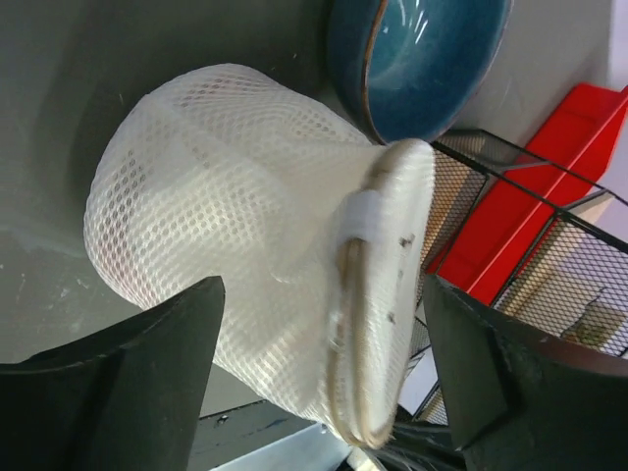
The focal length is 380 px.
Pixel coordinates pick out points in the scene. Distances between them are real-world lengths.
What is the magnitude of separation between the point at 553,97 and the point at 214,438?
69.9 centimetres

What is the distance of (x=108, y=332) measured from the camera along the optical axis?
91 millimetres

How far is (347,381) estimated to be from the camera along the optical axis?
6.77 inches

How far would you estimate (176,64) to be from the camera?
20.6 cm

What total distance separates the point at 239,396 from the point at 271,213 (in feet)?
1.241

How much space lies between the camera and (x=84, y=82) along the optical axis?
0.184 meters

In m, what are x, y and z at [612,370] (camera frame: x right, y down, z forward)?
(0.046, 0.021, 0.060)

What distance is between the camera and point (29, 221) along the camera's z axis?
0.203 metres

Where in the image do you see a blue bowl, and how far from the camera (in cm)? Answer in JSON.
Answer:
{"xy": [422, 59], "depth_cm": 30.4}

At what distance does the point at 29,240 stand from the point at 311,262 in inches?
6.40

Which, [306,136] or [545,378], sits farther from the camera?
[306,136]

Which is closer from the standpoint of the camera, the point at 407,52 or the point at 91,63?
the point at 91,63

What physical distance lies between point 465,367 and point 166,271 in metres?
0.135

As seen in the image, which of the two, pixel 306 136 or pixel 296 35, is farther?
pixel 296 35

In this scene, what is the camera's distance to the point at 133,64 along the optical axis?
193mm

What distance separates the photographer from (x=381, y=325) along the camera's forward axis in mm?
171

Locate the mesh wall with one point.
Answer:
(235, 217)

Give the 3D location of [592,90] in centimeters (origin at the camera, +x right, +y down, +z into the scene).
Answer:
(43.6, -23.2, 60.4)

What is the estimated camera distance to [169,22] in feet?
0.634
